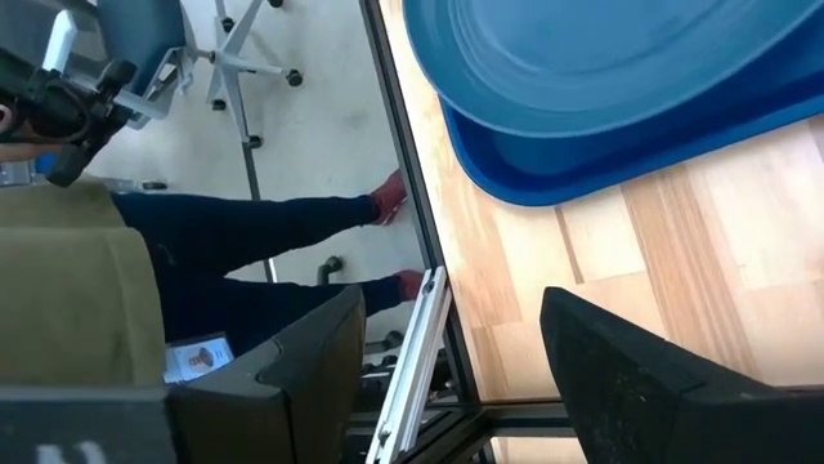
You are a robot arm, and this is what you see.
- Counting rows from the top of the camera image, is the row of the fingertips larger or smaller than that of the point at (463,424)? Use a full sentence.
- The row number is smaller for the fingertips.
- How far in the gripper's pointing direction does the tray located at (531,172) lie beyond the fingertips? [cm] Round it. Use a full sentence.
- The approach-axis offset between the TCP and the tray located at (531,172) is 20 cm.
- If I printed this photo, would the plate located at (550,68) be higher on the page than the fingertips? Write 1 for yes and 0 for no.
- 1.
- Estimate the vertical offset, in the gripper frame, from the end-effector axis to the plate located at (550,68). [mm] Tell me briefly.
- The gripper should go 63 mm up.
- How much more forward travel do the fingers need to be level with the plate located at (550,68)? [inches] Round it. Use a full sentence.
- The plate located at (550,68) lies ahead of the gripper tips, along the gripper axis, by 8 in.
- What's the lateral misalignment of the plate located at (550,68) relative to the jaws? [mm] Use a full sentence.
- With respect to the gripper tips, the lateral displacement of the plate located at (550,68) is 77 mm to the right.
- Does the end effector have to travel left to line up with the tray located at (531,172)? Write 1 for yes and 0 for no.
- 0
